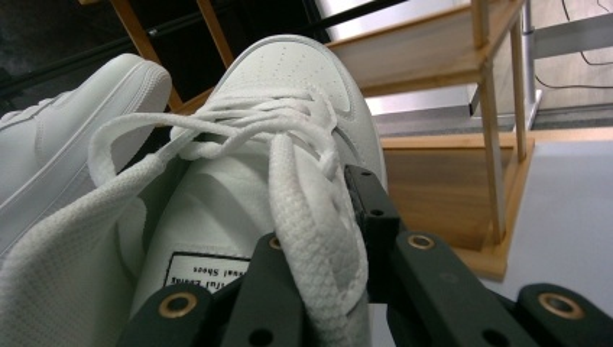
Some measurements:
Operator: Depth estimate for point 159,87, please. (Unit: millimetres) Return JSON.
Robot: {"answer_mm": 308}
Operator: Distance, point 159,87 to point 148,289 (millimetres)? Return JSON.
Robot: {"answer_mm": 257}
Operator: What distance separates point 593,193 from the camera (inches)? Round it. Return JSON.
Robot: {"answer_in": 12}
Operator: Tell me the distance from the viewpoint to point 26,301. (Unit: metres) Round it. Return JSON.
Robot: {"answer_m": 0.07}
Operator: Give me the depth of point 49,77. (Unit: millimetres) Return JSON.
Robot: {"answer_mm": 1048}
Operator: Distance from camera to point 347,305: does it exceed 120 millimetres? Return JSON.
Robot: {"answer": false}
